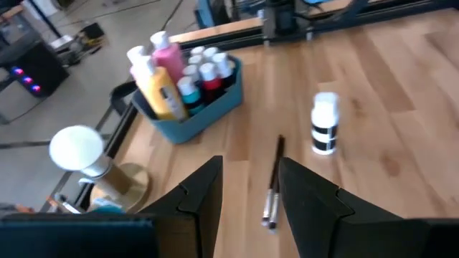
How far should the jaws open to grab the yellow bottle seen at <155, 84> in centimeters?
around 5.2 cm
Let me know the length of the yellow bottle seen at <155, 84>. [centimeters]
around 11.3 cm
